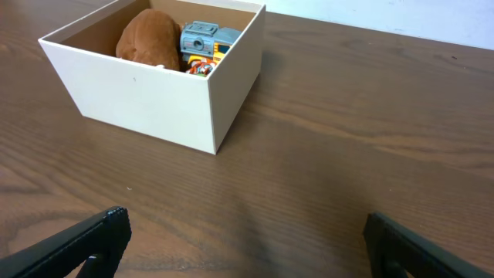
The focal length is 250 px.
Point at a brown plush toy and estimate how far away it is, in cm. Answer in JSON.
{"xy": [148, 43], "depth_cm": 31.0}
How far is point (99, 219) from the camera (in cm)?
8.2
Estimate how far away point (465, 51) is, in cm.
47.3
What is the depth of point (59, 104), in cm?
33.3
